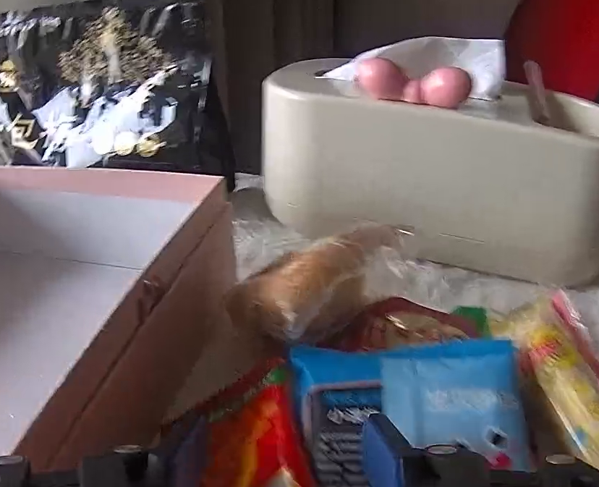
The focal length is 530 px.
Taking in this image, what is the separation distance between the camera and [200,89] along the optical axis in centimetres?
34.5

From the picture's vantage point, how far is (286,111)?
31.4 centimetres

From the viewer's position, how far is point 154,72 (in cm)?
35.0

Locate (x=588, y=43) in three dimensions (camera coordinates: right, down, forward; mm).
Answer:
(303, -218, 484)

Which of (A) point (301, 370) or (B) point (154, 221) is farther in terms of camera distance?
(B) point (154, 221)

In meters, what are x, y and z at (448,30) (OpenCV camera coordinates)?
(0.203, -0.293, 0.679)

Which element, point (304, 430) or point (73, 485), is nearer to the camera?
point (73, 485)

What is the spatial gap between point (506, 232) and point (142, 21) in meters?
0.270

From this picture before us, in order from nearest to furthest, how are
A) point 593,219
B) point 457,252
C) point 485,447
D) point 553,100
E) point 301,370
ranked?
point 485,447 → point 301,370 → point 593,219 → point 457,252 → point 553,100

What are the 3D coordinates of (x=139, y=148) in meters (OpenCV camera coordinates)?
(-0.110, -0.067, 0.361)

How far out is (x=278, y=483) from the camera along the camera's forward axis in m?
0.156

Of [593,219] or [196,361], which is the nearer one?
[196,361]

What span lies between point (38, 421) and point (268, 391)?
8.7 cm

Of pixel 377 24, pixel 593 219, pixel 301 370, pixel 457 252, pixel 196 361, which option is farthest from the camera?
pixel 377 24

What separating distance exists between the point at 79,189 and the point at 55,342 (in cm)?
9.4

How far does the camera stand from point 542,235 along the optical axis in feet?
0.952

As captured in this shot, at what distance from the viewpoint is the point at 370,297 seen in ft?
0.769

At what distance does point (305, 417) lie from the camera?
0.593 ft

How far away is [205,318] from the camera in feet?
0.853

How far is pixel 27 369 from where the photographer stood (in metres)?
0.243

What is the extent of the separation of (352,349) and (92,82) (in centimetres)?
28.1

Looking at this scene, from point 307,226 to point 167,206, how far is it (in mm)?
94

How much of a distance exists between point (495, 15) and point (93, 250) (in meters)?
0.596
